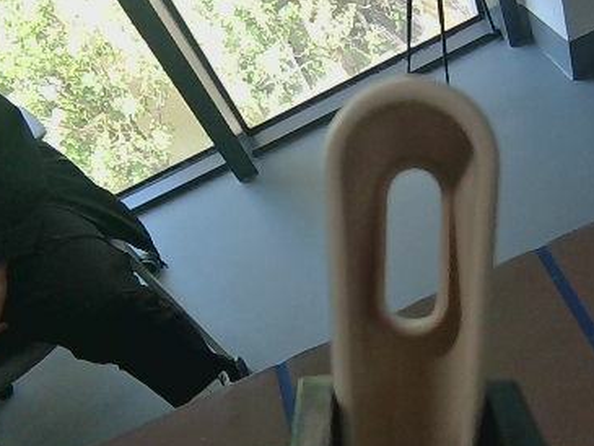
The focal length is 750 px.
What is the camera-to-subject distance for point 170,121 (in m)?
2.320

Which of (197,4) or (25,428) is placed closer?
(25,428)

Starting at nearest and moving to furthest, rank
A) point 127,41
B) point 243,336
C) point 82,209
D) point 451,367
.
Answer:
1. point 451,367
2. point 82,209
3. point 243,336
4. point 127,41

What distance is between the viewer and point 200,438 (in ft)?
2.151

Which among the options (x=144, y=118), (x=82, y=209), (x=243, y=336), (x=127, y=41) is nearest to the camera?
(x=82, y=209)

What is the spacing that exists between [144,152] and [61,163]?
123.5 cm

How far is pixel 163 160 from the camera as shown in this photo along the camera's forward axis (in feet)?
7.935

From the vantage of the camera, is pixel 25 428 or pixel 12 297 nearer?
pixel 12 297

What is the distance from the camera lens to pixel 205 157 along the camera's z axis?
2.443 metres

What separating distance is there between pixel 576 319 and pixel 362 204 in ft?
1.592

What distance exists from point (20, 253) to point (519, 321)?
730 millimetres

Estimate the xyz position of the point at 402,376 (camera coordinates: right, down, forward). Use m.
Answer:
(0.021, 0.030, 0.147)

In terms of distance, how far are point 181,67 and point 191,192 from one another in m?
0.505

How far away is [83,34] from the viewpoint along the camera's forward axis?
2106 millimetres

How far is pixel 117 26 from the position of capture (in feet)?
6.879

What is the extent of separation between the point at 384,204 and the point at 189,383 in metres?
1.121

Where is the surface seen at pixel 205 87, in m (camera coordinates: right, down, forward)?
(-0.253, -0.379, 2.146)

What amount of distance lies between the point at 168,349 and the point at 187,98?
1093 mm

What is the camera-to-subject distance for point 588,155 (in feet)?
5.836

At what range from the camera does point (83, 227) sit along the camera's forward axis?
111.9cm

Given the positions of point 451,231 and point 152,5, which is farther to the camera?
point 152,5

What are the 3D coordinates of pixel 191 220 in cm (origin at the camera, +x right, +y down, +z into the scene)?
(-32.1, -0.7, 233.0)

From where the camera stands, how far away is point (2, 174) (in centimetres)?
105.6
